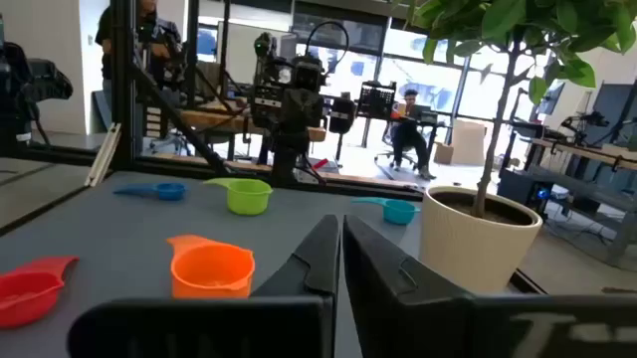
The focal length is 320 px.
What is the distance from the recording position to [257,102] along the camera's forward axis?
1.970ft

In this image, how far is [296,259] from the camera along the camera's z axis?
75 millimetres

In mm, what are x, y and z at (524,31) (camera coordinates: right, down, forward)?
(206, -148, 319)

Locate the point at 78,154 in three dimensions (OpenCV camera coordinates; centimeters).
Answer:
(-63.3, -7.0, 85.7)

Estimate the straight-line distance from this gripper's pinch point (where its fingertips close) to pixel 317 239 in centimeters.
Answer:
2.5

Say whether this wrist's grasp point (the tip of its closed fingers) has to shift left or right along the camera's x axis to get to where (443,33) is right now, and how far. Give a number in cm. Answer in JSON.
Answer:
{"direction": "right", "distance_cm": 13.0}

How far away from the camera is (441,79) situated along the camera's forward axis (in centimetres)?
424.4

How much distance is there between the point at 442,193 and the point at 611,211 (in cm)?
367.9

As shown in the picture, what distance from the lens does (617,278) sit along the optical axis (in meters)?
2.325

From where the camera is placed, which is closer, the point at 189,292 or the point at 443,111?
the point at 189,292

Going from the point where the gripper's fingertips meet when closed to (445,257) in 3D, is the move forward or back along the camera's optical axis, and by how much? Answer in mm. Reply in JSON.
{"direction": "forward", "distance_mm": 278}

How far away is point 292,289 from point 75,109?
14.086 feet

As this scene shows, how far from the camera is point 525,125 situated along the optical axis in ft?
11.615

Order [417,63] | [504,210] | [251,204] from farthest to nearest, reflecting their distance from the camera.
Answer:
[417,63] → [251,204] → [504,210]

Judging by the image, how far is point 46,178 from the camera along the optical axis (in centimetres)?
69.3

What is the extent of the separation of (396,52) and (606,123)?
2366mm

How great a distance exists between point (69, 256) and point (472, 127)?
452.2 cm

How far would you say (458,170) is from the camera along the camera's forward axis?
411.8 centimetres

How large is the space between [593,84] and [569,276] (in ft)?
8.515

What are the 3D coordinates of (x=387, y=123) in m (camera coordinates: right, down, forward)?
(0.922, -0.739, 4.218)

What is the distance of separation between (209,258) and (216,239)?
0.401 feet

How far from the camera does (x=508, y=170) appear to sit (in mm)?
3309

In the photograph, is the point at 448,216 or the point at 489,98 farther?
the point at 489,98

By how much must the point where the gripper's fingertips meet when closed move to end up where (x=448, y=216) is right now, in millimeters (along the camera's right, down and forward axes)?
(142, 23, 268)

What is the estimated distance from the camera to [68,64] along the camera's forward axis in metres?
3.333

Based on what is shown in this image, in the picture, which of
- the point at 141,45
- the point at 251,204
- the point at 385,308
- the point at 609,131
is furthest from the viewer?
the point at 609,131

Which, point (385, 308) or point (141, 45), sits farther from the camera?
point (141, 45)
